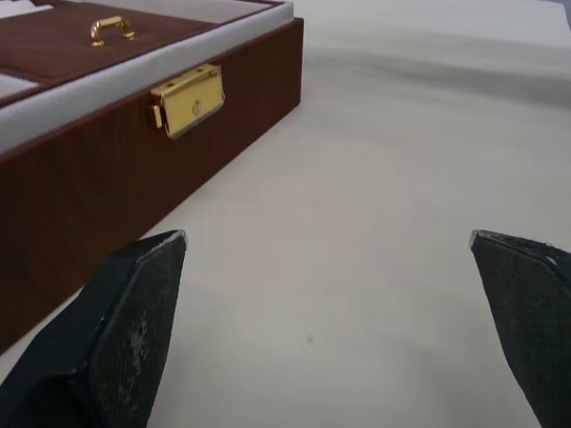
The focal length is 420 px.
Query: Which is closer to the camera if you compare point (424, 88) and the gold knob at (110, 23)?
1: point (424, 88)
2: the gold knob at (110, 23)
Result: 2: the gold knob at (110, 23)
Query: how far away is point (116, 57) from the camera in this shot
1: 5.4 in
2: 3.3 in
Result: 1: 5.4 in
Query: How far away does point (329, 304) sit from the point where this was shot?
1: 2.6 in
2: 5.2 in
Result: 2: 5.2 in
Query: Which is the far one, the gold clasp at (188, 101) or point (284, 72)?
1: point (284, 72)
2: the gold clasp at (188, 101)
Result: 1: point (284, 72)
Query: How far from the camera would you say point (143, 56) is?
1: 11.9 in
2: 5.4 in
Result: 2: 5.4 in
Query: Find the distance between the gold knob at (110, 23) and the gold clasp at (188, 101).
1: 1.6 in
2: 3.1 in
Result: 1: 1.6 in
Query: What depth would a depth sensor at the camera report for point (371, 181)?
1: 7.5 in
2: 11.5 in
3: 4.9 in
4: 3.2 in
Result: 1: 7.5 in
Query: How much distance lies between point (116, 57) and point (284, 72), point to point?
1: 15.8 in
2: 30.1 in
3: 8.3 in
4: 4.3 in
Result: 4: 4.3 in
